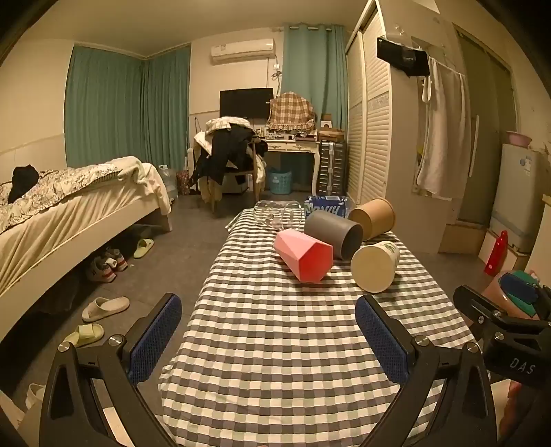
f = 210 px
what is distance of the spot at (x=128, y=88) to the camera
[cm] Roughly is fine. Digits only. 217
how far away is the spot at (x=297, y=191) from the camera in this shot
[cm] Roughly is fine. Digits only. 277
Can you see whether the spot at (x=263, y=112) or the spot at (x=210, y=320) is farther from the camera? spot at (x=263, y=112)
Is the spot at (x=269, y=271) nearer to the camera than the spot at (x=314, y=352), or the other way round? spot at (x=314, y=352)
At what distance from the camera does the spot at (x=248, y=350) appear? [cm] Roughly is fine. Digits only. 21
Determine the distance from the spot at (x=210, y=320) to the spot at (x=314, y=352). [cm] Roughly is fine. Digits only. 13
